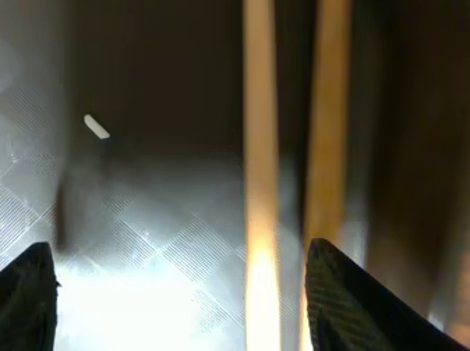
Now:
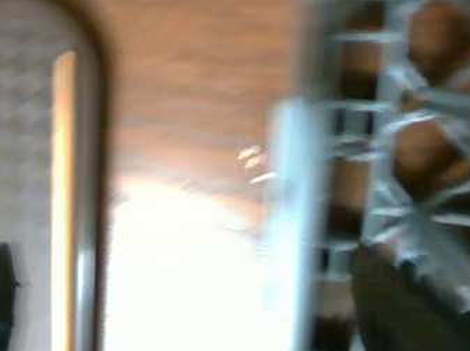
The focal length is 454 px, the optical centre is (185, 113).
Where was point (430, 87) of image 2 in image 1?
out of view
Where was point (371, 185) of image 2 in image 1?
out of view
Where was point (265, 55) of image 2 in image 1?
out of view
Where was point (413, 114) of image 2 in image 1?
out of view
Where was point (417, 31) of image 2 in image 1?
out of view
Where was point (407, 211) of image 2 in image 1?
out of view
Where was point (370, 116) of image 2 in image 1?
out of view
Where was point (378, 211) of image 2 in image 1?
out of view
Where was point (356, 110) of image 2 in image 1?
out of view
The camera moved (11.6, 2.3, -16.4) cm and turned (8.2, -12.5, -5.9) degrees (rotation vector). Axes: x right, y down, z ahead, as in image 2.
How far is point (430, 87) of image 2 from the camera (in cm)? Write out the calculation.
Match in image 1: out of view, so can't triangulate
Estimated depth ≈ 20.5 cm
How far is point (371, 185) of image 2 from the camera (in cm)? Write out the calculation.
Match in image 1: out of view, so can't triangulate
Estimated depth ≈ 21.3 cm
